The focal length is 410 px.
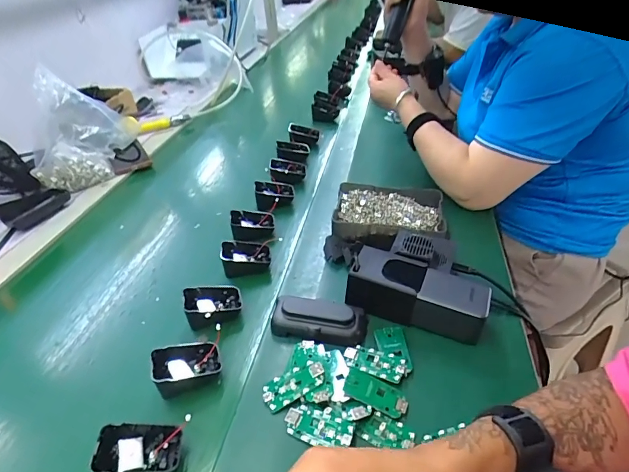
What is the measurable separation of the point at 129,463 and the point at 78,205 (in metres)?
0.551

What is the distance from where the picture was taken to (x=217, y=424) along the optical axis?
0.408m

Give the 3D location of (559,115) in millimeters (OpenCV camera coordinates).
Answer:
(352, -173, 583)

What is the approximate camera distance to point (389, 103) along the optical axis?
0.849 meters

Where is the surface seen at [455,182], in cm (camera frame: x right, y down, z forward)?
(22.8, -8.7, 65.9)

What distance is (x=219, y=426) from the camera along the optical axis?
0.408 meters

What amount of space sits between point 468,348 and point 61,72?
132.3cm

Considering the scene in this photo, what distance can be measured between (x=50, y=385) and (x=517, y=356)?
515 mm

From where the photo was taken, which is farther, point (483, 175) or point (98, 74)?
point (98, 74)

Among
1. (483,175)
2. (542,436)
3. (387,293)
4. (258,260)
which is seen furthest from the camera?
(483,175)

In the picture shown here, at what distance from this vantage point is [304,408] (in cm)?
39.3

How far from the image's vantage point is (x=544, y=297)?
0.734m

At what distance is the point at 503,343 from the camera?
466 mm

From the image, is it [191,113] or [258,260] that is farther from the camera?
[191,113]

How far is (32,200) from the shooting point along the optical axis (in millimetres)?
796

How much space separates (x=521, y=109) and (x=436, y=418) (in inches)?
18.68

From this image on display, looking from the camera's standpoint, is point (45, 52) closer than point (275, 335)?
No

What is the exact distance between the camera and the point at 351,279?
1.572 ft

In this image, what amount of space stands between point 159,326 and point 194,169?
0.741 meters

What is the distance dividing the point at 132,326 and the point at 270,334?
181mm

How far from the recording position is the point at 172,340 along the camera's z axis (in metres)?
0.491

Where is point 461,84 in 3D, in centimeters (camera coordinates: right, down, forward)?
(34.4, -35.6, 95.0)

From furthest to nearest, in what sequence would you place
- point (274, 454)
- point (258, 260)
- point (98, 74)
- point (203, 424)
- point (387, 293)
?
point (98, 74) > point (258, 260) > point (387, 293) > point (203, 424) > point (274, 454)
